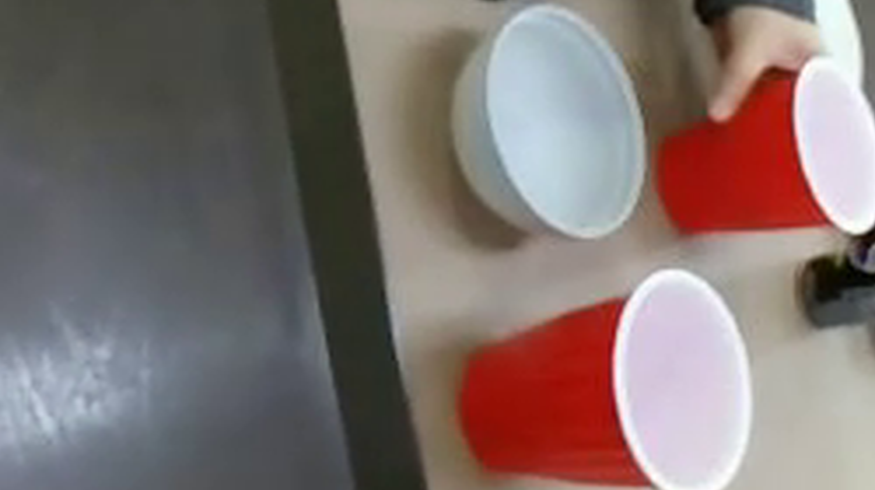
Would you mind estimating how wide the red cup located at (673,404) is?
approx. 8.0cm
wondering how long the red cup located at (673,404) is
approx. 12.6cm
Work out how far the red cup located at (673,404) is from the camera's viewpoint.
approx. 57.6cm
